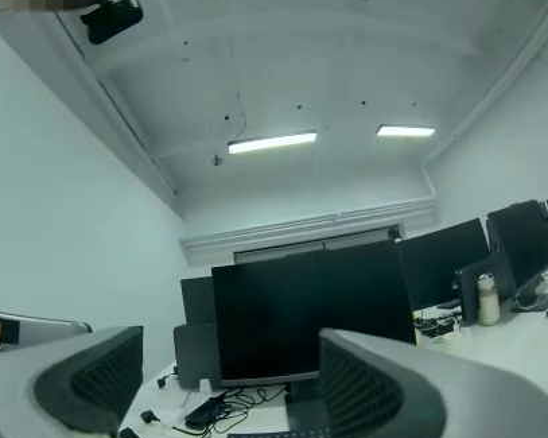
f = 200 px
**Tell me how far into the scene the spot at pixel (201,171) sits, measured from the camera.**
about 3.56m

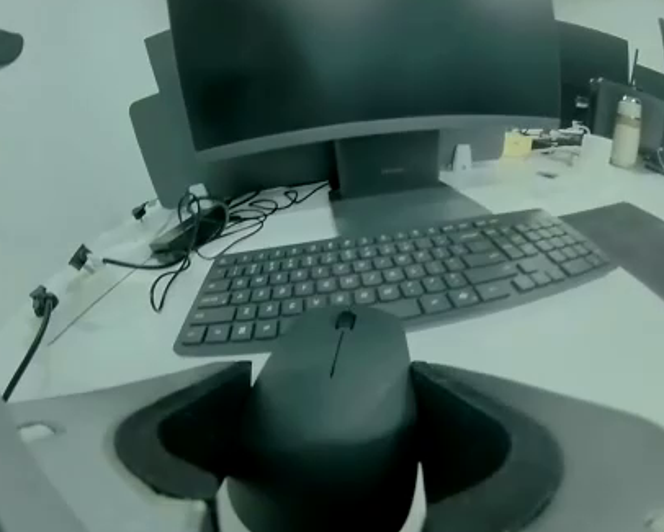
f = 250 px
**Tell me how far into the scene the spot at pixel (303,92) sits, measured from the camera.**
about 0.25m

